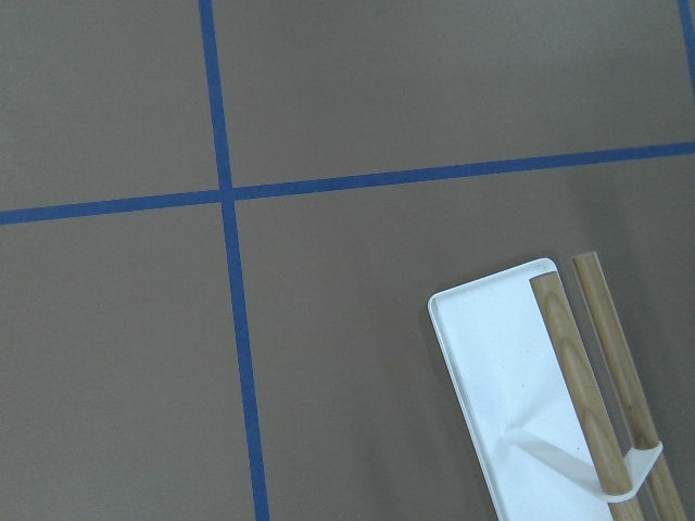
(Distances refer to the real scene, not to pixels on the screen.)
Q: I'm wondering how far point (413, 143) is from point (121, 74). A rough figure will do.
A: Somewhere around 23 centimeters.
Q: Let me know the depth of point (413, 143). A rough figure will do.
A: Around 40 centimeters.
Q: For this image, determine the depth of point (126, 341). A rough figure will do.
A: Close to 37 centimeters.
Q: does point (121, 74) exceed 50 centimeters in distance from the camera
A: nope
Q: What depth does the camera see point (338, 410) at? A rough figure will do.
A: Its depth is about 38 centimeters.
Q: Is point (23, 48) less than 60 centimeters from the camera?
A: yep
